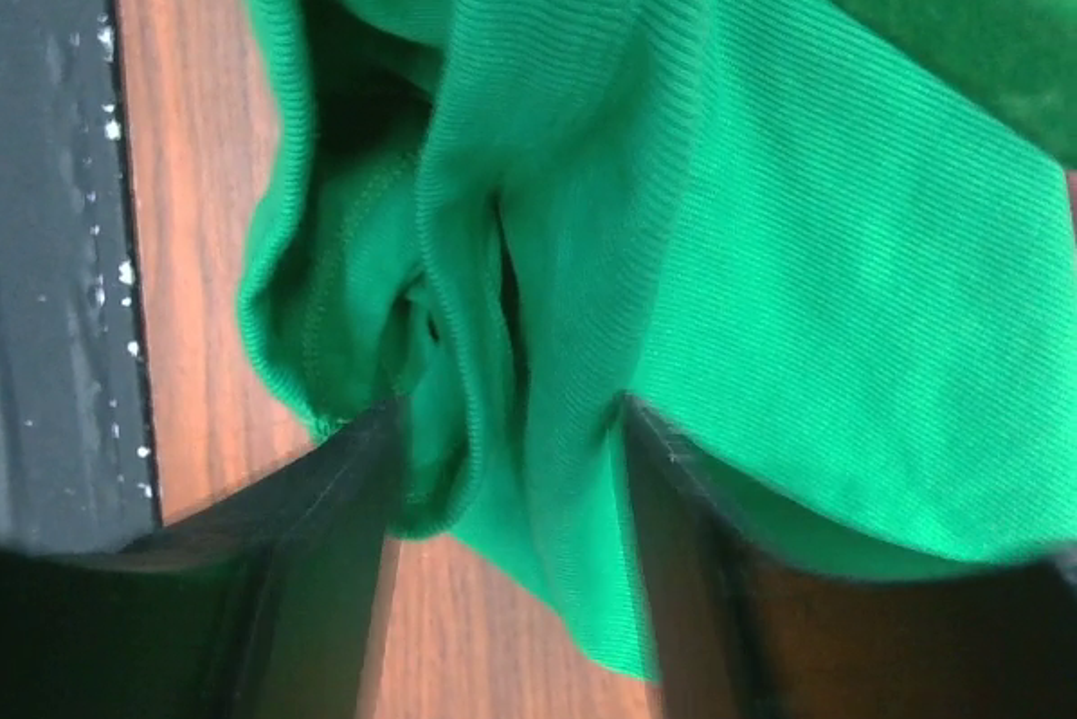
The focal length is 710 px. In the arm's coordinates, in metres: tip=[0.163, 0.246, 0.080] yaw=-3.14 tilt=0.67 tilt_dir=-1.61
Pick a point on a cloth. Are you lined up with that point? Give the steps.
Cloth: pixel (766, 179)
Spot straight below the gripper: (501, 333)
Offset right in the picture ≈ 0.060 m
Offset up in the picture ≈ 0.048 m
Picture right, in the arm's axes = (cos(yaw), sin(yaw)) = (cos(-3.14), sin(-3.14)) = (-1.000, -0.002)
Picture up, in the arm's axes = (-sin(yaw), cos(yaw)) = (0.002, -1.000)
Move = offset right · picture right + offset up · picture up = 0.060 · (-1.000, -0.002) + 0.048 · (0.002, -1.000) = (-0.060, -0.048) m
New position = tip + move = (0.163, 0.246) + (-0.060, -0.048) = (0.103, 0.198) m
Length of the move = √((-0.060)² + (-0.048)²) = 0.077 m
Lined up (within 0.02 m)? 0.077 ≥ 0.02, so no
